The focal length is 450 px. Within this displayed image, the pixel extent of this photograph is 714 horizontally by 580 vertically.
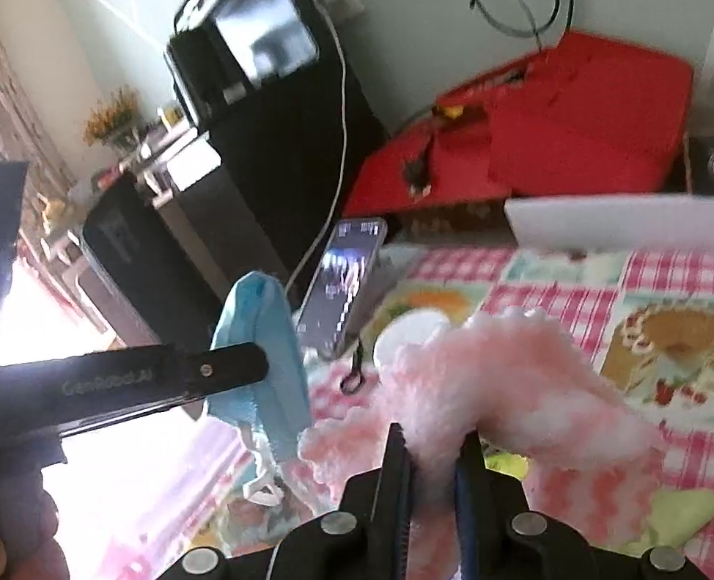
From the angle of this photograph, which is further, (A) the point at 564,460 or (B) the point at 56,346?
(B) the point at 56,346

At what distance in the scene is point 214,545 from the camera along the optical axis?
31.5 centimetres

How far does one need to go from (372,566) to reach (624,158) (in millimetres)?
418

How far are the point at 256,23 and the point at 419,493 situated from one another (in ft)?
3.110

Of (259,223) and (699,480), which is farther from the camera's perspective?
(259,223)

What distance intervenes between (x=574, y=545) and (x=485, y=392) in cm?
4.9

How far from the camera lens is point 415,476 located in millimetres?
100

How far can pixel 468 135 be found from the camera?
58.1 cm

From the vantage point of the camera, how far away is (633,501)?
0.097 meters

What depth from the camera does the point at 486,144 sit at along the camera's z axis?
542 millimetres

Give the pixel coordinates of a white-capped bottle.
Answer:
(411, 333)

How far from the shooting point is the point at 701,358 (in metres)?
0.235

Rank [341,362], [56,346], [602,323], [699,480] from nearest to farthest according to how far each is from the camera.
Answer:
[699,480]
[602,323]
[341,362]
[56,346]

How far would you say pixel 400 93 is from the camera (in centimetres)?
84.7

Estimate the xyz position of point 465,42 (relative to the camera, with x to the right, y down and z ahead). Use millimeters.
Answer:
(172, -435, 682)

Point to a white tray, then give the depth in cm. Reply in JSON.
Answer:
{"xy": [690, 230], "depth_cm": 33.3}

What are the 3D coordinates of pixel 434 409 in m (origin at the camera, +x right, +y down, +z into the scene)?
(0.018, 0.029, 0.105)

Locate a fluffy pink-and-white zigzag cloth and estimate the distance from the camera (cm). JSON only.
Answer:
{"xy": [514, 394], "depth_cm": 10.7}

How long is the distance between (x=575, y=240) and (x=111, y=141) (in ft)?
6.360

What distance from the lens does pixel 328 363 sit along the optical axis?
17.89 inches
